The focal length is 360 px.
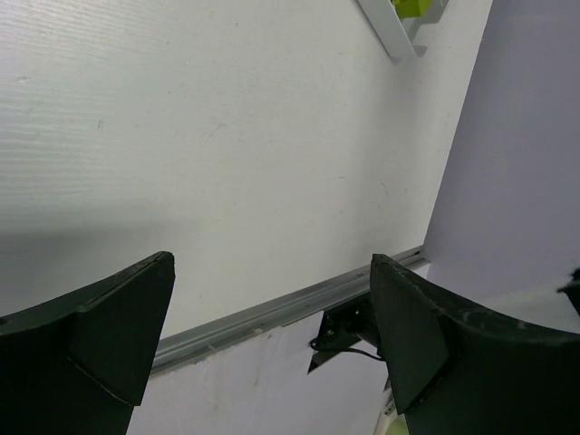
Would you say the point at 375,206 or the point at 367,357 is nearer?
the point at 375,206

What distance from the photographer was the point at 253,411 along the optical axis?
495mm

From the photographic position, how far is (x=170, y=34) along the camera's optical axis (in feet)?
0.848

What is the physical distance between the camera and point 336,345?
1.940 ft

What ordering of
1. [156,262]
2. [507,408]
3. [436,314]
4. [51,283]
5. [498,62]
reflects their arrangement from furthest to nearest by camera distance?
[498,62] > [51,283] > [156,262] > [436,314] > [507,408]

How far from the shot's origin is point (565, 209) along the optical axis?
24.77 inches

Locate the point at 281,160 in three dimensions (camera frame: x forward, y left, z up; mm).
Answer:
(380, 2, 64)

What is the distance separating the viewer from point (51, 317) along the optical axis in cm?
7.9

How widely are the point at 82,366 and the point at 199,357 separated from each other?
0.329 m

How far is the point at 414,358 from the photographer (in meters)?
0.098

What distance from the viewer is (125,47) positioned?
0.789 ft

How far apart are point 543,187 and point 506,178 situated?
0.206ft

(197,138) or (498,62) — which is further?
(498,62)

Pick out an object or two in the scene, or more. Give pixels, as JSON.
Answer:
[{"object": "green brick", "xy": [412, 8]}]

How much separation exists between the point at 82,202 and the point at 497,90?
73.7 cm

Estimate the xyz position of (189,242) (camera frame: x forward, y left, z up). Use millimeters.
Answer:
(331, 87, -20)

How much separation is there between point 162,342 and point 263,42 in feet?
0.979

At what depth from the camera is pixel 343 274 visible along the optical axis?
0.556m
